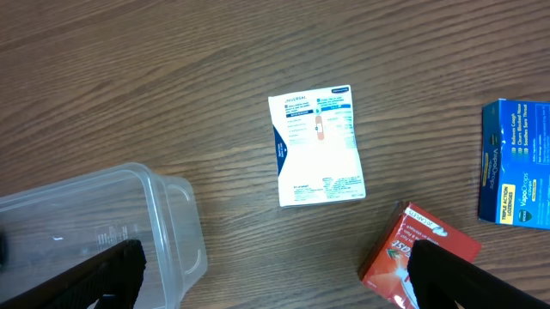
Operator: You're trying to reach the container at <67, 219>. Move left or right?
[a] right
[b] left
Robot: b
Operator: Work out how far the container at <67, 219> is from the camera's viewpoint.
[a] 0.162 m
[b] 0.340 m
Robot: b
Operator: how far left-right is the blue box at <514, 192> relative to the hand
[a] left by 0.211 m
[b] right by 0.211 m
Robot: b
Operator: In gripper-forward terms, how far away is the blue box from the tips?
[a] 0.244 m
[b] 0.135 m
[c] 0.795 m
[d] 0.440 m
Robot: b
